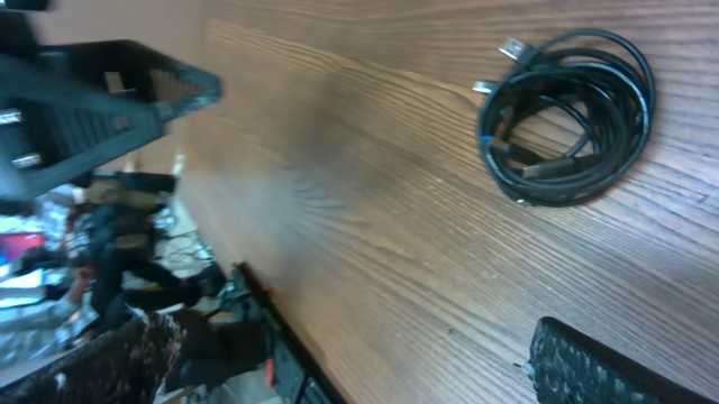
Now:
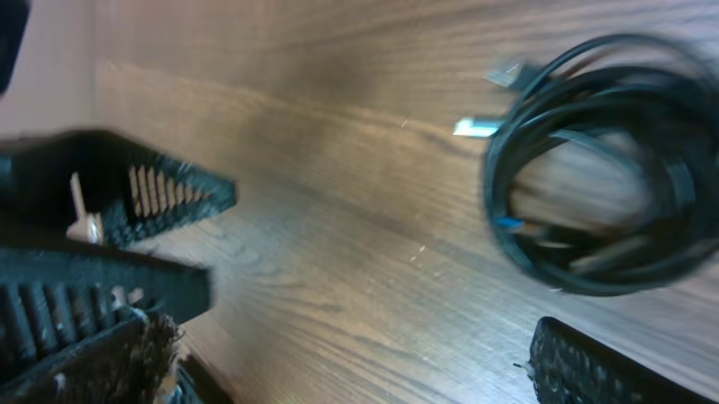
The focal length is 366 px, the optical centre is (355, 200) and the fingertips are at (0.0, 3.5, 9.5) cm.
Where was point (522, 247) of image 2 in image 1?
[493, 156]
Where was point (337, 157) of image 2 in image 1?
[391, 108]
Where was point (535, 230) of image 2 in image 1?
[502, 145]
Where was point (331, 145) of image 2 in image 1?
[388, 99]
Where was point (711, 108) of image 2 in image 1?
[641, 88]
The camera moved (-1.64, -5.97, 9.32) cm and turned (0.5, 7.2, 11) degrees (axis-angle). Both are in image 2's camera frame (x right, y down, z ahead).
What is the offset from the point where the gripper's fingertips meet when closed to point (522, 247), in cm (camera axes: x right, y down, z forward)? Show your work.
In image 1: (493, 156)
Lens distortion: small
With the camera's turn undone = (493, 156) rotated by (-0.5, -7.2, -11) degrees = (433, 141)
Disparity in y = 141 - 247 = -106 px
Pixels from centre = 141 - 200 = -59 px
Depth = (focal length * move down - pixels from centre * move ahead) / disparity = (366 * (-5.97) - (-59) * 9.32) / (-106) = (-2185.02 - (-549.88)) / (-106) = -1635.14 / (-106) = 15.4 cm
Right of the camera = (x - centre x) * depth / focal length = (522 - 355) * 15.4 / 366 = 7.0 cm
Down from the camera = (y - centre y) * depth / focal length = (247 - 200) * 15.4 / 366 = 2.0 cm
Offset = (right, down, depth) - fingertips = (7.0, 2.0, 15.4) - (0.0, 3.5, 9.5) = (7.0, -1.5, 5.9) cm
Would the fingertips close on that exact spot? no
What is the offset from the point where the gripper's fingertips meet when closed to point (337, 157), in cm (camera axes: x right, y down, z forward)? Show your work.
In image 1: (391, 108)
Lens distortion: small
With the camera's turn undone = (391, 108) rotated by (-0.5, -7.2, -11) degrees = (327, 111)
Disparity in y = 111 - 157 = -46 px
Pixels from centre = 111 - 200 = -89 px
Depth = (focal length * move down - pixels from centre * move ahead) / disparity = (366 * (-5.97) - (-89) * 9.32) / (-46) = (-2185.02 - (-829.48)) / (-46) = -1355.54 / (-46) = 29.5 cm
Right of the camera = (x - centre x) * depth / focal length = (337 - 355) * 29.5 / 366 = -1.5 cm
Down from the camera = (y - centre y) * depth / focal length = (157 - 200) * 29.5 / 366 = -3.5 cm
Offset = (right, down, depth) - fingertips = (-1.5, -3.5, 29.5) - (0.0, 3.5, 9.5) = (-1.5, -7.0, 20.0) cm
Would the fingertips close on that exact spot? no
